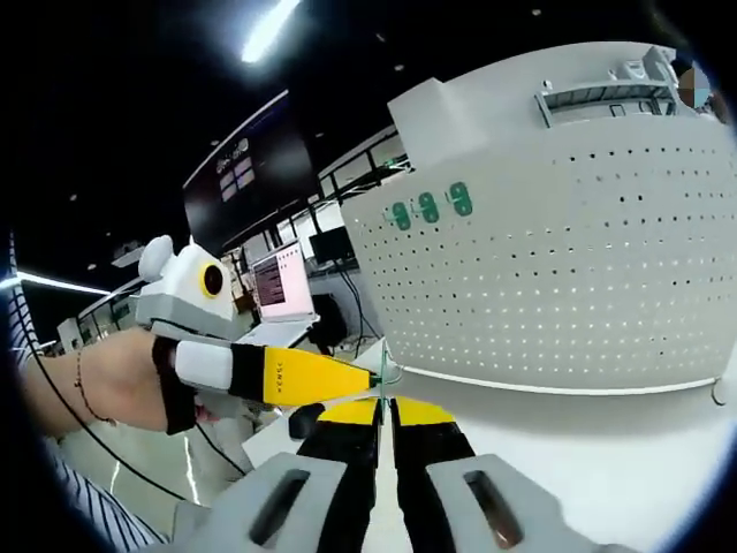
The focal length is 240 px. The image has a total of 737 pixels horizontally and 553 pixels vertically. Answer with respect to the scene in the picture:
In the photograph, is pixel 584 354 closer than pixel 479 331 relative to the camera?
Yes

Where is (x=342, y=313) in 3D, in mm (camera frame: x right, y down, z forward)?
(-442, 341, 2618)

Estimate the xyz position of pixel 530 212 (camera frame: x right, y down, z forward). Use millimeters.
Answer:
(172, -82, 239)

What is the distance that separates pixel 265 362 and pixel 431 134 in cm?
304.9

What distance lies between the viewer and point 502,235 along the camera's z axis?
0.903 ft

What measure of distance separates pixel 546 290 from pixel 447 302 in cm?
15.8

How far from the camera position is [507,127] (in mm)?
2013

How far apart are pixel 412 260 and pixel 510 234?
165 millimetres

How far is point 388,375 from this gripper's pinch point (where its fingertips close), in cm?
42.2

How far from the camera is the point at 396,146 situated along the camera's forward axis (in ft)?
11.488

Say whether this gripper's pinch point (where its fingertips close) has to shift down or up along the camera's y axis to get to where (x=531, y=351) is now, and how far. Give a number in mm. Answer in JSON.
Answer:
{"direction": "down", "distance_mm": 47}

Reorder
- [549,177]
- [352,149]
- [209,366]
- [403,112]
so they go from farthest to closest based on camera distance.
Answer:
1. [352,149]
2. [403,112]
3. [549,177]
4. [209,366]

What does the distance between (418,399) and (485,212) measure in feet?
1.114

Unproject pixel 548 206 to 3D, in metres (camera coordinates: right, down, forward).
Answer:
(0.189, -0.087, 0.221)

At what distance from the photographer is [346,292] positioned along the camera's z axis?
2.510 meters

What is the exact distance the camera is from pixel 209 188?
637 millimetres

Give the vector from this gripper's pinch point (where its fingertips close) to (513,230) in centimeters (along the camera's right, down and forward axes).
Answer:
(14.8, -11.9, 13.6)

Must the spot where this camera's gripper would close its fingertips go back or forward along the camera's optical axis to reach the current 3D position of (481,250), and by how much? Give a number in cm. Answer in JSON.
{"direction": "forward", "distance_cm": 17.5}

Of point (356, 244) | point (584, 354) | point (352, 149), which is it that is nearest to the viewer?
point (584, 354)

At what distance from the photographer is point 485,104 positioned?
2.019 metres

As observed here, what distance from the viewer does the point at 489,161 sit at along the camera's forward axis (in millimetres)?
246

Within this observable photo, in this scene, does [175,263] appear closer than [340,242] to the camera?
Yes

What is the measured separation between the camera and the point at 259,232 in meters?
0.641

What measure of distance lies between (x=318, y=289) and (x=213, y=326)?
2673 mm

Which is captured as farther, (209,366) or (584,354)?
(584,354)

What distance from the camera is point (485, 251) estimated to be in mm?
300

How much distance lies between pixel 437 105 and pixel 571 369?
3.035 metres
